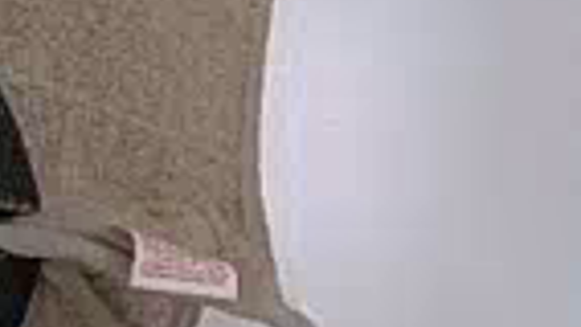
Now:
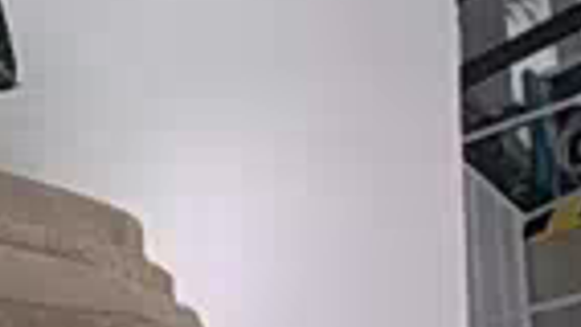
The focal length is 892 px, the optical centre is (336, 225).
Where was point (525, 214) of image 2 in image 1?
out of view
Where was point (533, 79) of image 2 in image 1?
out of view
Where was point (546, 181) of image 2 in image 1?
out of view
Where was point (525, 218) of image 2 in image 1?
out of view
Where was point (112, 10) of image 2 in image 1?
out of view
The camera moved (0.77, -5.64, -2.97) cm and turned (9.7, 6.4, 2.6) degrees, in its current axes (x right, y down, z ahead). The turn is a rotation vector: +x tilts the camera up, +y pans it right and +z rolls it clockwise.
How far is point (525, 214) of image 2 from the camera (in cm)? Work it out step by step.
Match in image 1: out of view, so can't triangulate
Depth ≈ 257.5 cm
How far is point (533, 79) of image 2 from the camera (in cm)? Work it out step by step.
Match in image 1: out of view, so can't triangulate
Depth ≈ 278.9 cm
